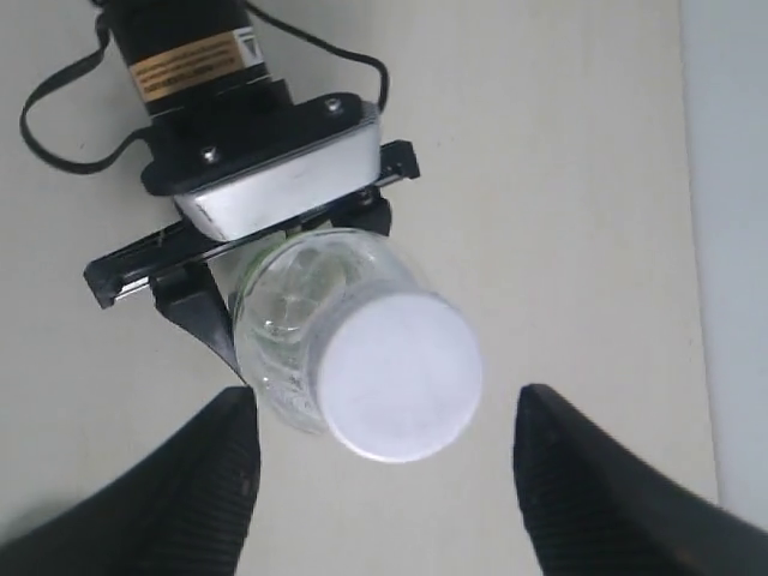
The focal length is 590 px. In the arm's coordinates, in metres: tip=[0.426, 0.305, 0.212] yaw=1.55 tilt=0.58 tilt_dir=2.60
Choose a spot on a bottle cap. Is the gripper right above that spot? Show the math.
Bottle cap: at (396, 377)
Going straight down, the gripper lands at: (377, 427)
Error right in the image ≈ 0.004 m
Error up in the image ≈ 0.011 m
Image right, in the arm's axes = (cos(yaw), sin(yaw)) = (cos(1.55), sin(1.55)) = (0.021, 1.000)
Image up, in the arm's axes = (-sin(yaw), cos(yaw)) = (-1.000, 0.021)
Move = error right × image right + error up × image up = 0.004 × (0.021, 1.000) + 0.011 × (-1.000, 0.021) = (-0.011, 0.004) m
Goal = tip + move = (0.426, 0.305) + (-0.011, 0.004) = (0.415, 0.309) m
Distance to move = √((-0.011)² + 0.004²) = 0.012 m
Lined up (within 0.02 m)? 0.012 < 0.02, so yes
